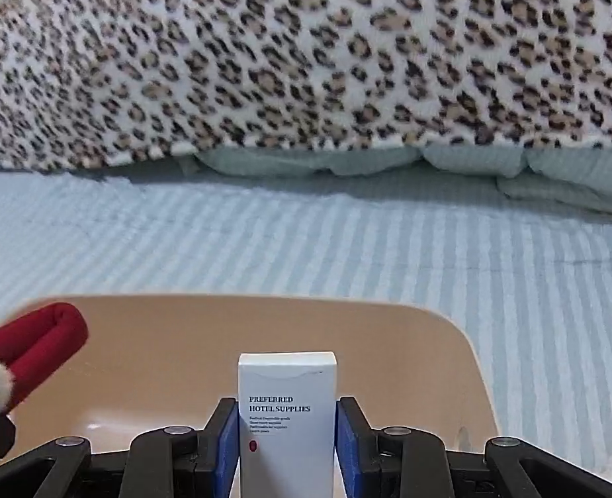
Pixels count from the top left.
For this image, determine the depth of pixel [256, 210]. It's about 23.7 in away.
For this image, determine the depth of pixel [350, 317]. It's about 11.5 in away.
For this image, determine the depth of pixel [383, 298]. It's about 18.3 in away.
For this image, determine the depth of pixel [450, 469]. It's about 3.3 in away.
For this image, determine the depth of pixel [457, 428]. It's about 10.0 in away.
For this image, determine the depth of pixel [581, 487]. It's about 2.7 in away.
